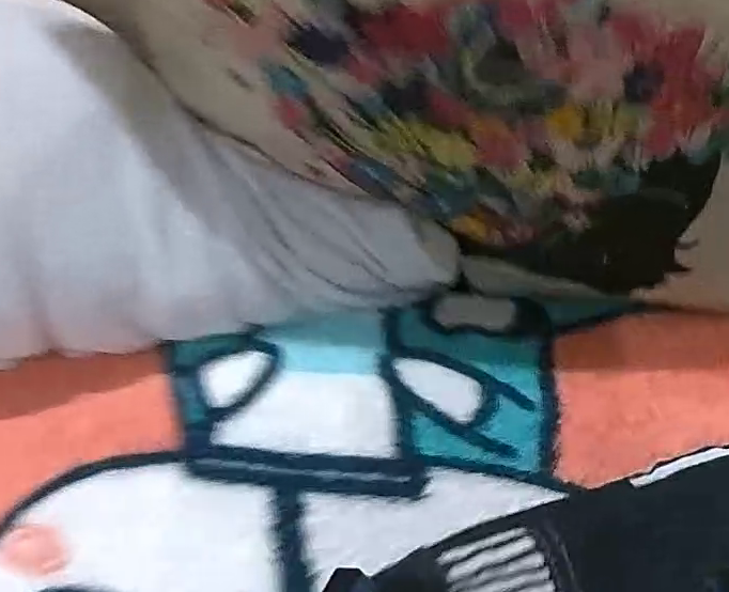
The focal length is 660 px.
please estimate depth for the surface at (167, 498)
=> Approx. 244 millimeters.
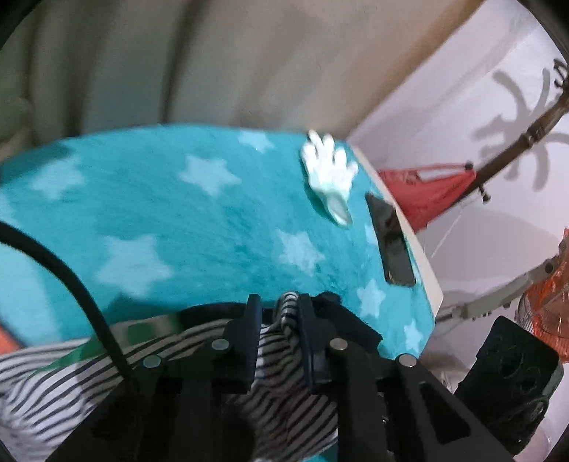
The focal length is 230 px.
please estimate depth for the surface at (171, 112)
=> Approx. 219 millimeters.
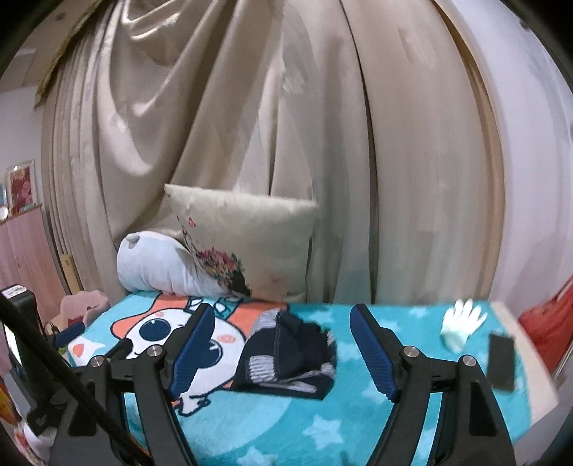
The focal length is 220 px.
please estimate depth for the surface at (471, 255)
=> Approx. 386 millimeters.
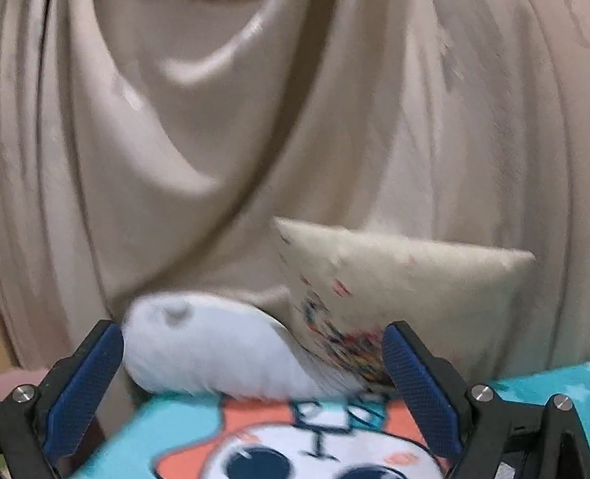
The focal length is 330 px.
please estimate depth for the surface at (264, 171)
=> Approx. 555 millimeters.
